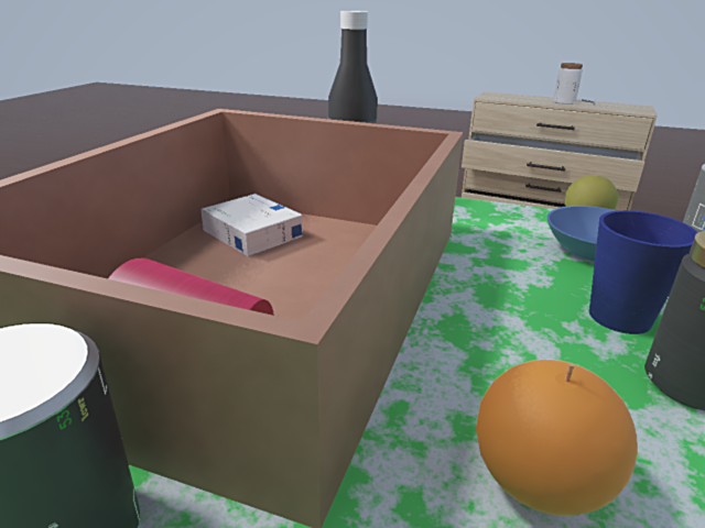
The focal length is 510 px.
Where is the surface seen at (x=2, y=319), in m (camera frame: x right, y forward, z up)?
(-0.191, 0.280, -0.030)

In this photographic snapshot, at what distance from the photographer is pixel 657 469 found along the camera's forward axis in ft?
1.008

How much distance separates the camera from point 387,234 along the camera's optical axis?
310mm

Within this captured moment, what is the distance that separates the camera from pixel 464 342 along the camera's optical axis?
416mm

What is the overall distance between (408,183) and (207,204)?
0.798 ft

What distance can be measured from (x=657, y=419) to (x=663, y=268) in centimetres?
11.7

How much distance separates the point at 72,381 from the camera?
0.205 meters

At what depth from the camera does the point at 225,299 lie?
0.339 meters

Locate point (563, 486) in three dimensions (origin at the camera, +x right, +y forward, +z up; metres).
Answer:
(0.100, 0.243, -0.106)

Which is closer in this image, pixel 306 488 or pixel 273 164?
pixel 306 488

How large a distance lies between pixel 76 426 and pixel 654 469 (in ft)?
1.030

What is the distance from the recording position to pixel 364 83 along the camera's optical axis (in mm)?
591

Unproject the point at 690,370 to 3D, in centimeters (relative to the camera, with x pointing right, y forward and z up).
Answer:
(22.4, 34.0, -7.0)

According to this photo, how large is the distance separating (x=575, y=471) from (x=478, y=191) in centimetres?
208.1

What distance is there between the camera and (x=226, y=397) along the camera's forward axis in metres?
0.246

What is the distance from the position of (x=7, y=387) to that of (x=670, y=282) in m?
0.435

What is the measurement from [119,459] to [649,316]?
15.68 inches

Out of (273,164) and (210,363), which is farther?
(273,164)

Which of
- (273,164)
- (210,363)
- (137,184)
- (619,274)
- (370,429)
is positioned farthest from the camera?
(273,164)

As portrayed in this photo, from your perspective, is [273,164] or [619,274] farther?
[273,164]

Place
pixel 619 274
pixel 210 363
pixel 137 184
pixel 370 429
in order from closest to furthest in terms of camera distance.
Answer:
1. pixel 210 363
2. pixel 370 429
3. pixel 619 274
4. pixel 137 184

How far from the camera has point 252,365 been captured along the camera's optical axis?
0.231 m

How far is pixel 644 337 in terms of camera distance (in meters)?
0.427
